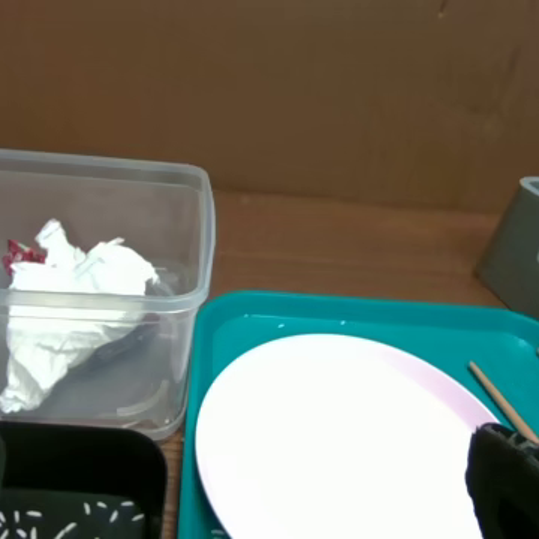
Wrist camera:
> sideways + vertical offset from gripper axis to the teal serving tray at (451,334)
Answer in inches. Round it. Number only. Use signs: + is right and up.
(7, -6)
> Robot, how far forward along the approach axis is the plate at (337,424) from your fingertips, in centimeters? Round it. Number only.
16
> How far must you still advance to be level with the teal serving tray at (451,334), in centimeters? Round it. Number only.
27
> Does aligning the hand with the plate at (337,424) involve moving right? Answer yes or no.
yes
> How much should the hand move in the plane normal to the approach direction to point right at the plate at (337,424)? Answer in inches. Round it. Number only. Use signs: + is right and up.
(2, -6)
